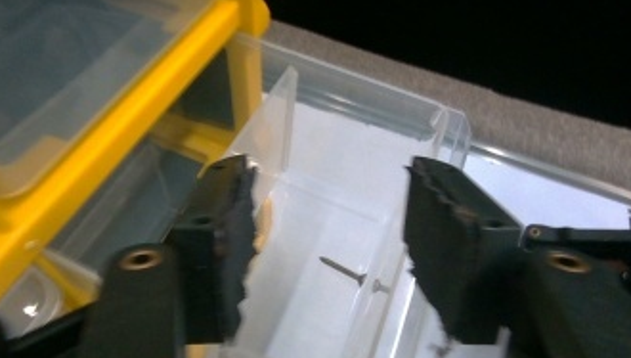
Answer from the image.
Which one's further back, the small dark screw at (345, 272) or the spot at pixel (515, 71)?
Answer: spot at pixel (515, 71)
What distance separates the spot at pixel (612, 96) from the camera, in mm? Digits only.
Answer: 1188
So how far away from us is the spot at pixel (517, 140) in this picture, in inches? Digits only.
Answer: 47.5
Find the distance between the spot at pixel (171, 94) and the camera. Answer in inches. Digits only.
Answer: 5.8
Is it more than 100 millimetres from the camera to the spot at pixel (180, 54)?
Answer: Yes.
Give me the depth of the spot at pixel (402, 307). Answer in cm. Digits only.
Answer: 32.3
